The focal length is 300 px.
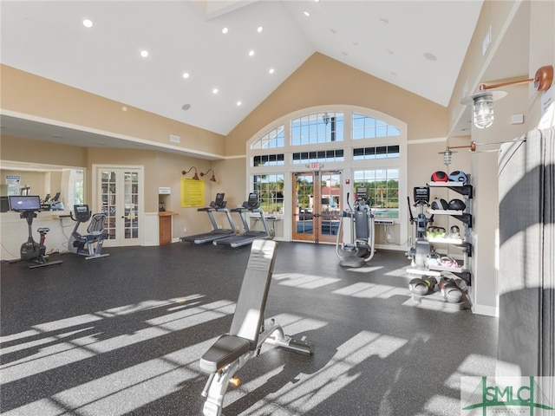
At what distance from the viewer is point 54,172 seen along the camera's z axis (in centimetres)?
782

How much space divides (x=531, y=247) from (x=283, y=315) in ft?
9.14

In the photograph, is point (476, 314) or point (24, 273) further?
point (24, 273)

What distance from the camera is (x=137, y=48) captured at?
5801 mm

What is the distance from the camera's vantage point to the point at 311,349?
2.68 metres

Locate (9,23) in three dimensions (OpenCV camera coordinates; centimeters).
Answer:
(-406, -279, 448)

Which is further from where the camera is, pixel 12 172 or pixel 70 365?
pixel 12 172

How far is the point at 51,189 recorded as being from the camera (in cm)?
779

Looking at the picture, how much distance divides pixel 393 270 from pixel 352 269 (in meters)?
0.77

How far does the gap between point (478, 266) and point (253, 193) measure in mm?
6467

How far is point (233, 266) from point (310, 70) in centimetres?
641

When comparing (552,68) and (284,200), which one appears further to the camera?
(284,200)

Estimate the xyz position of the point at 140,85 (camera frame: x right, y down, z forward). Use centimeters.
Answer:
(-309, -276, 664)

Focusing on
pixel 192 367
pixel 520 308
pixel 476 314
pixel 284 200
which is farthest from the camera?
pixel 284 200

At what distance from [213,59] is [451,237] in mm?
6353

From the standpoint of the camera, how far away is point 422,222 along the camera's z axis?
195 inches

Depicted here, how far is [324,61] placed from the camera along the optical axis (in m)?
8.70

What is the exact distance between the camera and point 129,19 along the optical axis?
5246 millimetres

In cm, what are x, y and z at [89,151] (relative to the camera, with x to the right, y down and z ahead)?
(-527, -159, 829)

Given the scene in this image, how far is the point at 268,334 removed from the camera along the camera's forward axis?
2615mm

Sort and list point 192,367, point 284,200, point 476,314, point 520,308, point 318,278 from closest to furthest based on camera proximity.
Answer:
point 520,308, point 192,367, point 476,314, point 318,278, point 284,200

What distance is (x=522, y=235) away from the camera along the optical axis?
4.38 feet

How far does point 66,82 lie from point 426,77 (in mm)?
7260
